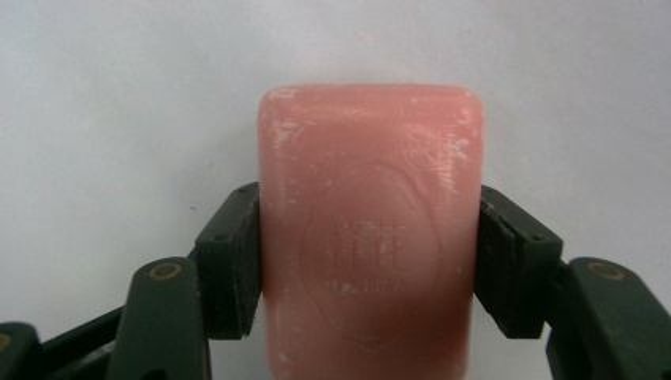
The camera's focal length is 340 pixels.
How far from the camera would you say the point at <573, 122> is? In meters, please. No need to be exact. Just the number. 0.10
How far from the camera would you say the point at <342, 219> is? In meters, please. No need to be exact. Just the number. 0.08
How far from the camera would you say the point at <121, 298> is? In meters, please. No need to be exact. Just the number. 0.11
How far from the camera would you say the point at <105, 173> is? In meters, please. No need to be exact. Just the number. 0.11
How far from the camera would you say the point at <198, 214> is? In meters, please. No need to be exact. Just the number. 0.11
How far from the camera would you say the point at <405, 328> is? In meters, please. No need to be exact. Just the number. 0.08
